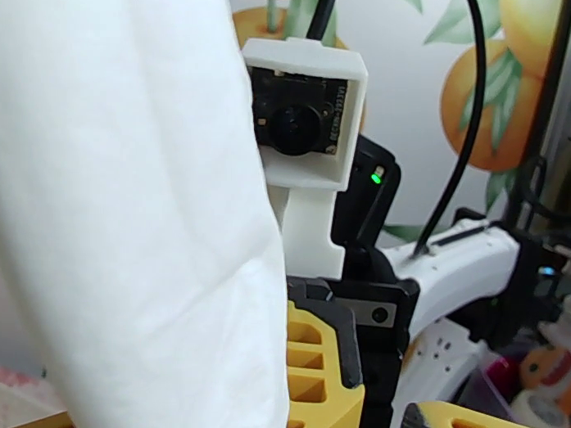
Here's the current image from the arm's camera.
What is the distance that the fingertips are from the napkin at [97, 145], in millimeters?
62 millimeters
